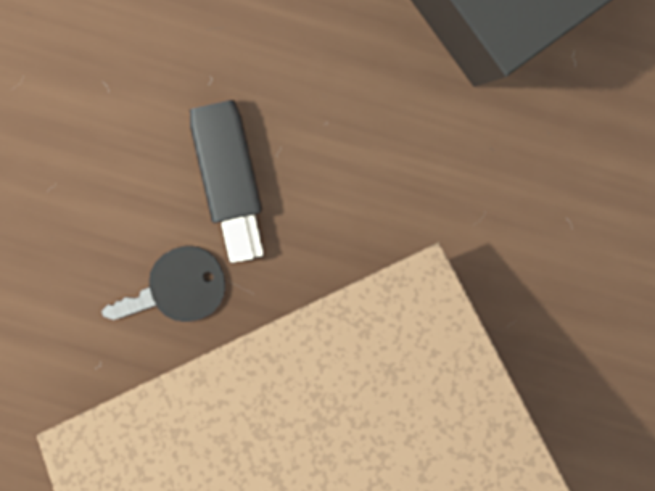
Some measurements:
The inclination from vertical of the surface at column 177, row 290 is 90 degrees.
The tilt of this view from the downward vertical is 7 degrees.
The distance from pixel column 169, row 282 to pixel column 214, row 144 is 5 centimeters.
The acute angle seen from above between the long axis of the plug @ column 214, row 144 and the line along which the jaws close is 76 degrees.
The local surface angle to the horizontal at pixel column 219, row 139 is 0 degrees.
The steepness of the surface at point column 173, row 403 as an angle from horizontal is 23 degrees.
